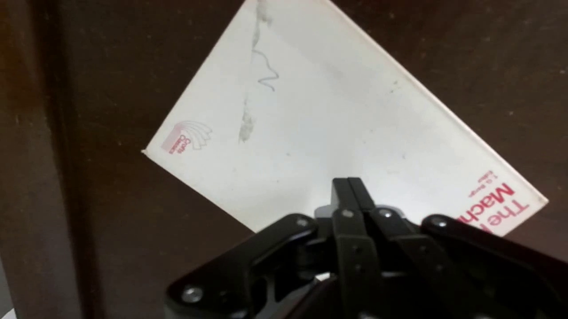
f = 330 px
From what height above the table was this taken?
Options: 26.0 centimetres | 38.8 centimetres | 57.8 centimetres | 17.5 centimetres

17.5 centimetres

